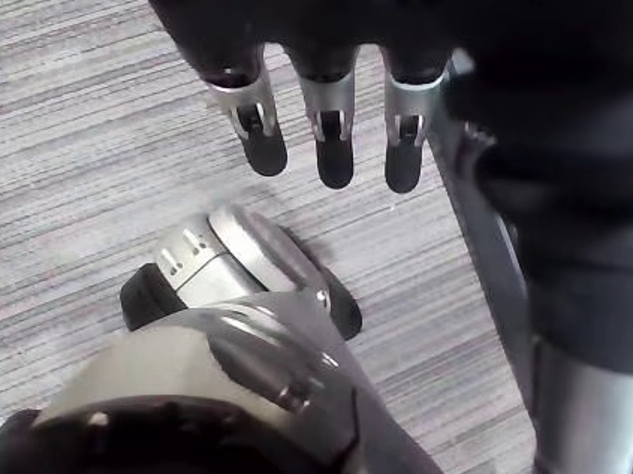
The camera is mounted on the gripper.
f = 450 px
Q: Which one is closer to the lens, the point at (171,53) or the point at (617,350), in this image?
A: The point at (617,350)
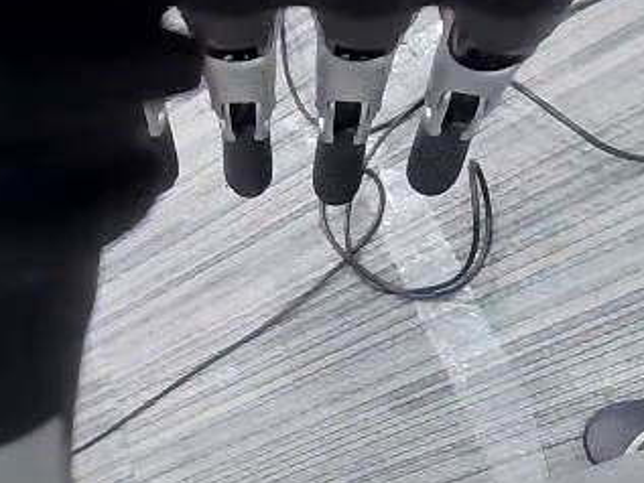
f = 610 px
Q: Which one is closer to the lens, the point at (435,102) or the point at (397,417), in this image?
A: The point at (435,102)
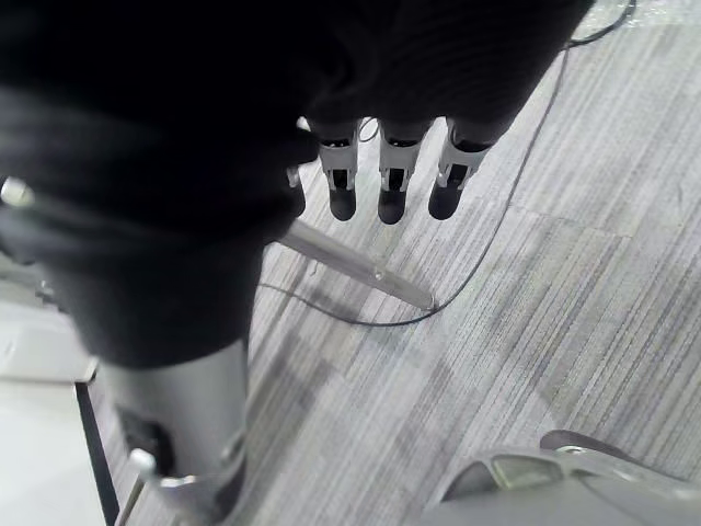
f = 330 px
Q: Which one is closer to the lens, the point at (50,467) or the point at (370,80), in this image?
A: The point at (370,80)
